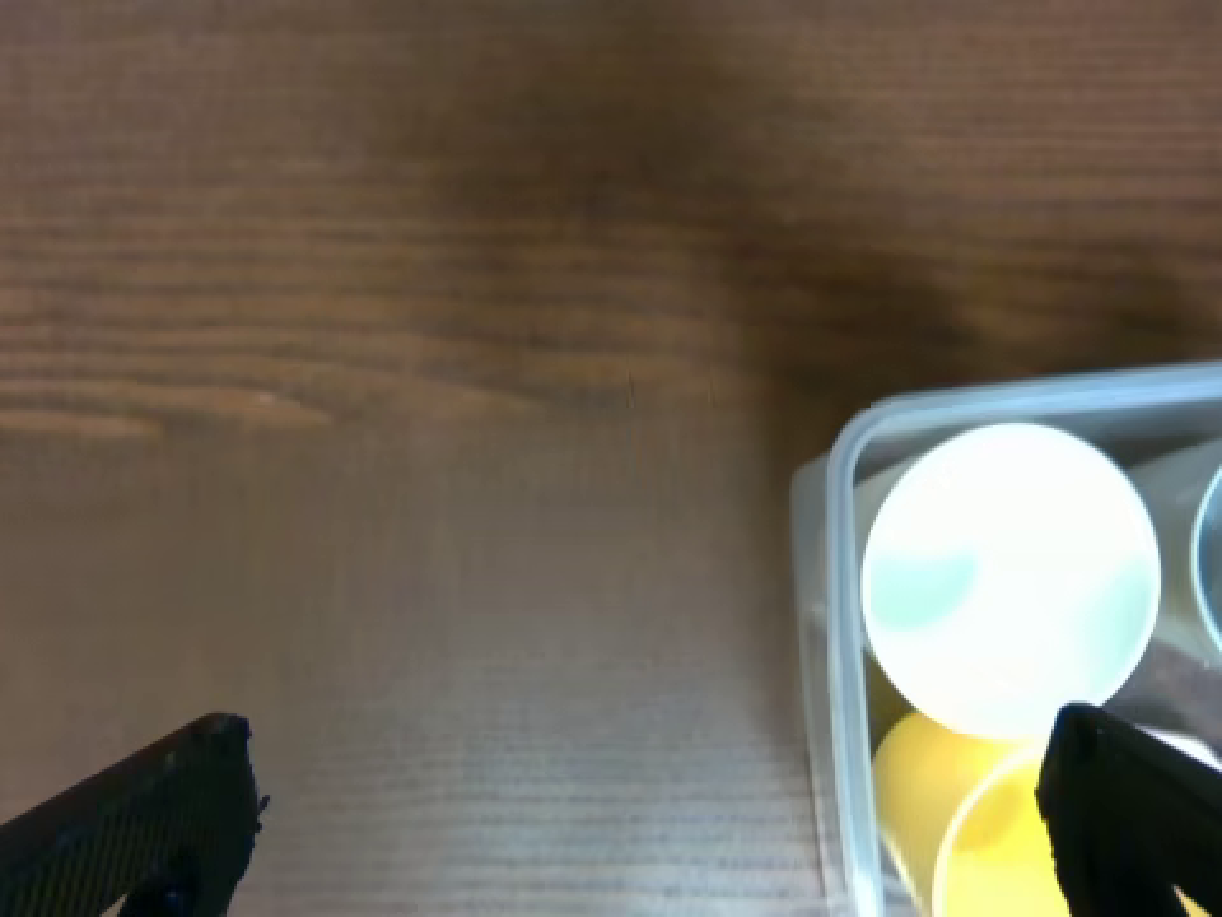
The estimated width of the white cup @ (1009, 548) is 7.4 centimetres.
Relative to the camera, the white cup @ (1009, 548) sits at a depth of 21.4 centimetres.
